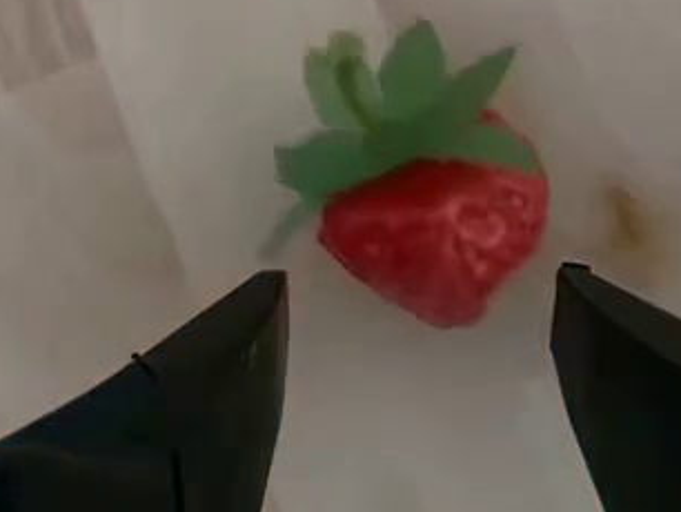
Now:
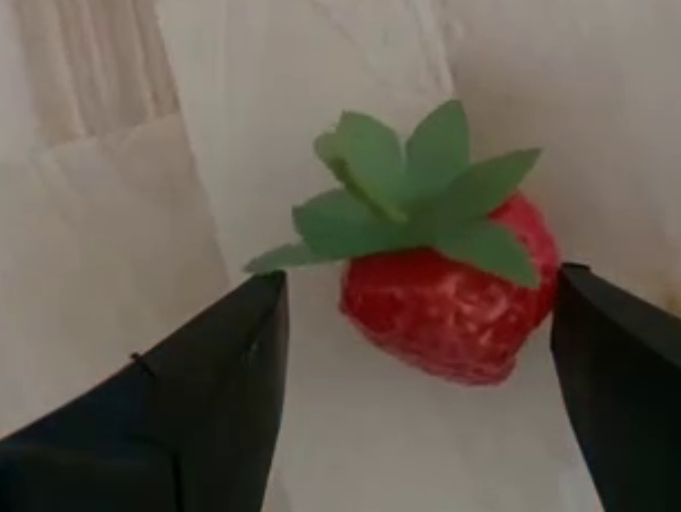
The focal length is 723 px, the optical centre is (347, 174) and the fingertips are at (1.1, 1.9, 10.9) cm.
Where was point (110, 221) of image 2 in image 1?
[39, 180]
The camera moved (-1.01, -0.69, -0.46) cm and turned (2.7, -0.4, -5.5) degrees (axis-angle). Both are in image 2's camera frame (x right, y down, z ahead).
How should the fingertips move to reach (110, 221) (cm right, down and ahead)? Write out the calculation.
Match in image 1: (39, 180)
Lens distortion: small
Corrected for the turn = (39, 180) rotated by (-2.7, 0.4, 5.5) degrees = (44, 185)
Parallax in x = 44 - 110 = -66 px
Pixels from centre = 44 - 347 = -303 px
Depth = (focal length × move right - pixels from centre × move ahead) / parallax = (723 × (-1.01) - (-303) × (-0.46)) / (-66) = (-730.23 - 139.38) / (-66) = -869.61 / (-66) = 13.2 cm
Right of the camera = (x - centre x) × depth / focal length = (110 - 347) × 13.2 / 723 = -4.3 cm
Down from the camera = (y - centre y) × depth / focal length = (221 - 174) × 13.2 / 723 = 0.9 cm
From the fingertips = (right, down, depth) - fingertips = (-4.3, 0.9, 13.2) - (1.1, 1.9, 10.9) = (-5.4, -1.0, 2.3) cm
Between the fingers? no
